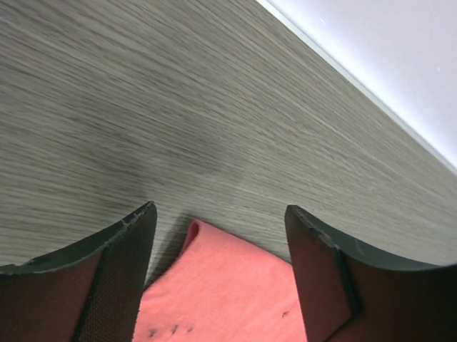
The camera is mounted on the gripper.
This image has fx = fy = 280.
The garment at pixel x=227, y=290 appears at a camera distance of 19.9 cm.
To line the gripper up with the garment, it needs to move 0.2 cm right.
